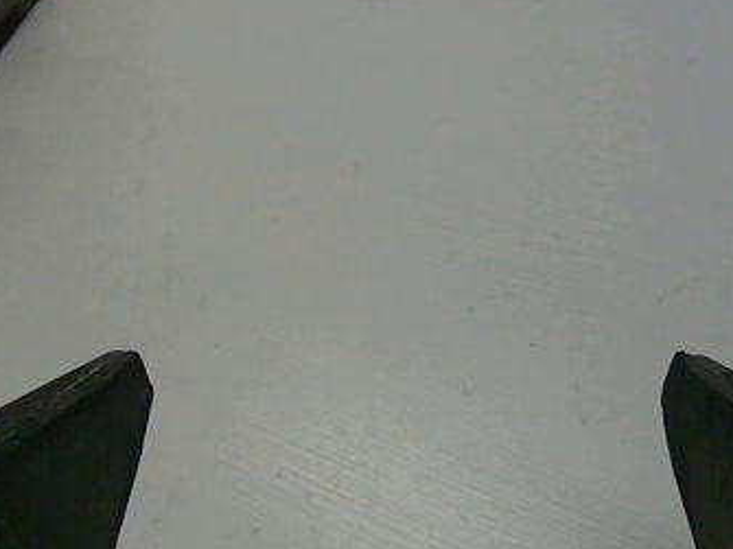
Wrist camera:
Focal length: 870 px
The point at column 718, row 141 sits 419 mm from the camera.
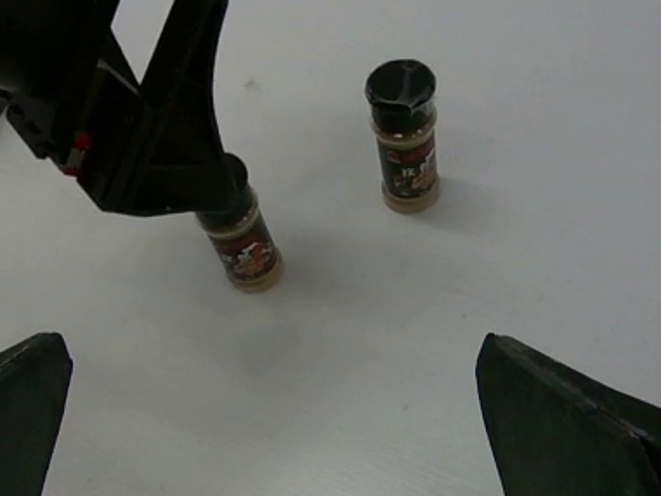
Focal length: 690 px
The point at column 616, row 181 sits 462 mm from the camera.
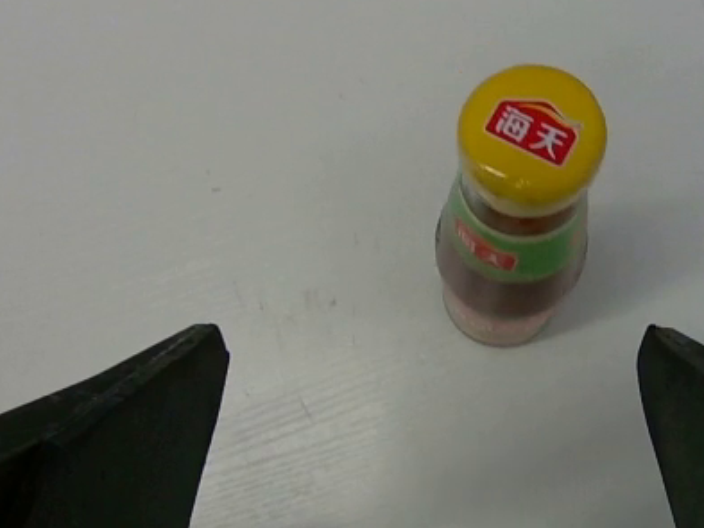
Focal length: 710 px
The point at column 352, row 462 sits 319 mm from the camera.
